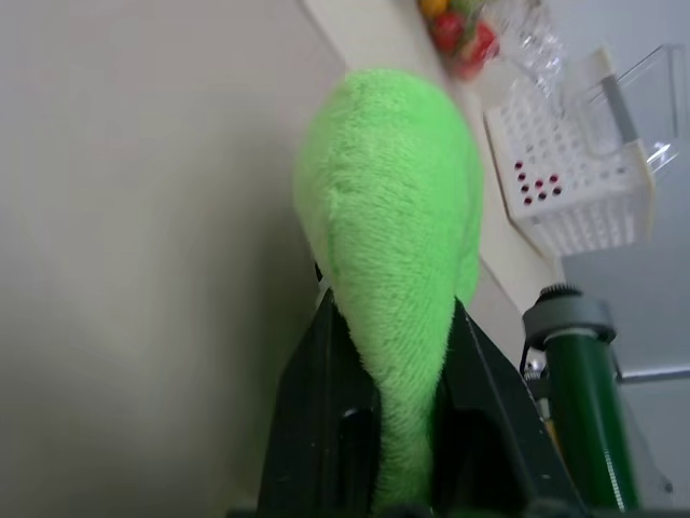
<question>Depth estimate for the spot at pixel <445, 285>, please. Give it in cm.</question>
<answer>Approximately 6.5 centimetres</answer>
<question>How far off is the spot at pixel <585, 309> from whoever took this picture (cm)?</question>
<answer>Approximately 19.0 centimetres</answer>
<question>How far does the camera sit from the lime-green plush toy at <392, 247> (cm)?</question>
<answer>Approximately 6.0 centimetres</answer>
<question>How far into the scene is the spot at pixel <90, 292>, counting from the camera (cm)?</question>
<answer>Approximately 7.9 centimetres</answer>
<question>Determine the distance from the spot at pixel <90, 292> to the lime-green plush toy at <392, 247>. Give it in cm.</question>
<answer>Approximately 5.8 centimetres</answer>
